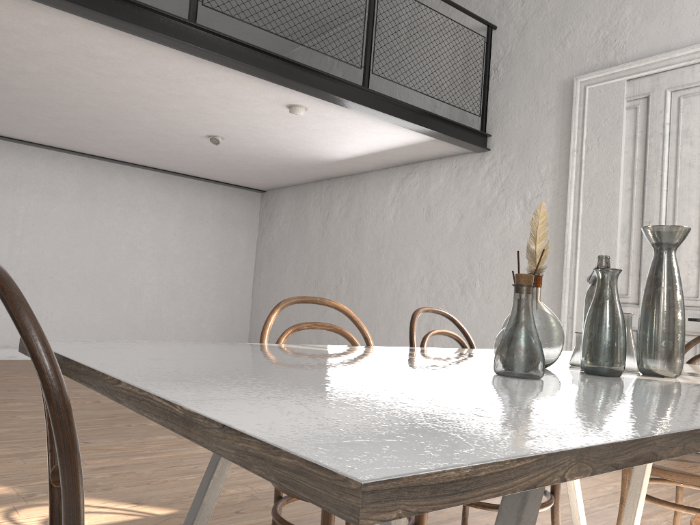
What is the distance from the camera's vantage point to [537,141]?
17.4 feet

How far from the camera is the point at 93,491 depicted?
266 centimetres

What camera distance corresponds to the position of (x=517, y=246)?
17.5ft

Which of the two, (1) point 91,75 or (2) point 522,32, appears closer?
(1) point 91,75

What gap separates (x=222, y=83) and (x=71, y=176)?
3668 mm

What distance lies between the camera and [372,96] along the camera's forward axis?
4.81 meters

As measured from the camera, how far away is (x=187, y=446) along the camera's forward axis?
3569 millimetres

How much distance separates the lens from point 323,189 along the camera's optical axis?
7694 millimetres

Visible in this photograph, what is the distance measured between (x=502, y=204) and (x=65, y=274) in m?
5.10

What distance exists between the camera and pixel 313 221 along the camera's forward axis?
7799 millimetres

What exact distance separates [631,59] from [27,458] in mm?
4889

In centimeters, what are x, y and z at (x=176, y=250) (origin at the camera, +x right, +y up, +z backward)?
(-232, 23, -808)

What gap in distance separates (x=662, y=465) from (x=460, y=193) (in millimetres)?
4128

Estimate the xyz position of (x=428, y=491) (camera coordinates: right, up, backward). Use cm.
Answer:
(6, -17, -45)

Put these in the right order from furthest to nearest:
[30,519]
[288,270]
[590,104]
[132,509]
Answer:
[288,270] → [590,104] → [132,509] → [30,519]

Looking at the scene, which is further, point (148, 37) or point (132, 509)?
point (148, 37)

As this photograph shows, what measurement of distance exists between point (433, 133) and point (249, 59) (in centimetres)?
184

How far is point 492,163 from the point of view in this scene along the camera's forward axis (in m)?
5.65

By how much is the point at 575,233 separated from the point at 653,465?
3.15 metres

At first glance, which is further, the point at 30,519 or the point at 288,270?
the point at 288,270

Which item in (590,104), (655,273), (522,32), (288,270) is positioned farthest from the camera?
(288,270)

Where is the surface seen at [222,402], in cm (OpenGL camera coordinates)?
(-14, -15, -67)

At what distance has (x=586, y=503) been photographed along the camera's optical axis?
3.06 m
